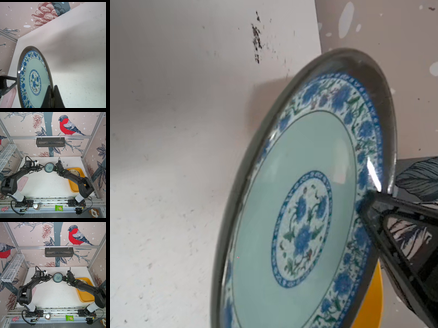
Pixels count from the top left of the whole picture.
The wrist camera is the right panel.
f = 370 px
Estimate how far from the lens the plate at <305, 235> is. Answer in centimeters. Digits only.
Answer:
18.2
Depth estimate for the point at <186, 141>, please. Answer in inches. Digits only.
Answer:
13.1
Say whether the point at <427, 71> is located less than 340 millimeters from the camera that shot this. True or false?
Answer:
false
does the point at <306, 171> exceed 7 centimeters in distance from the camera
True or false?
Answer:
true
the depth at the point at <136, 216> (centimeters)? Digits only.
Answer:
26.9
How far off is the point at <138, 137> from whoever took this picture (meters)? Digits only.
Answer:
0.279
